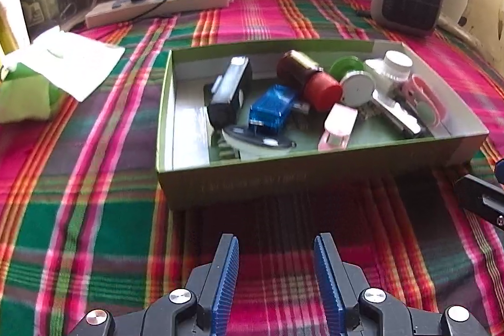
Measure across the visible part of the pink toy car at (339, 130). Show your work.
Real size ≈ 1.8 cm
Edges: (323, 125), (350, 134)
Apparent size = √((350 - 323)² + (134 - 125)²) = 28 px
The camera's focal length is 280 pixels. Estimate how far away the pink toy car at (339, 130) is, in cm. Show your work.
Depth = focal length × real size / apparent size = 280 × 1.8 / 28 = 18.0 cm
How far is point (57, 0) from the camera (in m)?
0.379
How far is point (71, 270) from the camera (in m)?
0.129
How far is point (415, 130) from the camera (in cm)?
20.6
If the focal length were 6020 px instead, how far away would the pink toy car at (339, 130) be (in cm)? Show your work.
Depth = focal length × real size / apparent size = 6020 × 1.8 / 28 = 387.0 cm
